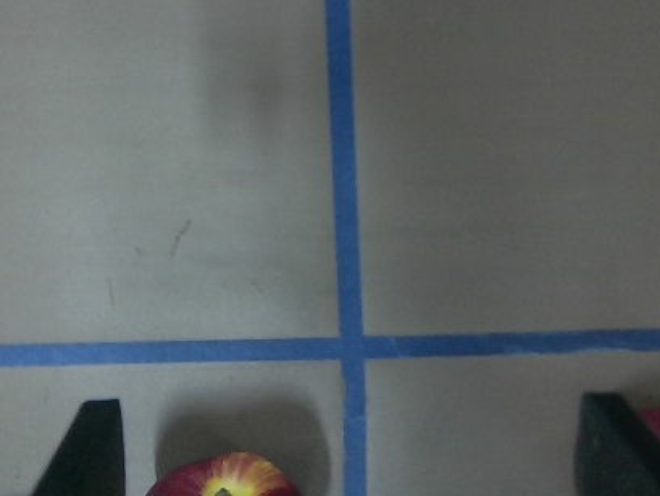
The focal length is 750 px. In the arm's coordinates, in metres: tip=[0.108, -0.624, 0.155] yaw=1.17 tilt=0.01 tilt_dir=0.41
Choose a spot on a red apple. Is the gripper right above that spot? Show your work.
Red apple: at (231, 488)
Spot straight below the gripper: (317, 239)
Error right in the picture ≈ -0.036 m
Error up in the picture ≈ -0.088 m
Picture right, in the arm's axes = (cos(yaw), sin(yaw)) = (cos(1.17), sin(1.17)) = (0.390, 0.921)
Picture up, in the arm's axes = (-sin(yaw), cos(yaw)) = (-0.921, 0.390)
Move = error right * picture right + error up * picture up = -0.036 * (0.390, 0.921) + (-0.088) * (-0.921, 0.390) = (0.067, -0.067) m
New position = tip + move = (0.108, -0.624) + (0.067, -0.067) = (0.175, -0.691) m
Length of the move = sqrt(0.067^2 + (-0.067)^2) = 0.095 m
Lined up (within 0.02 m)? 0.095 >= 0.02, so no
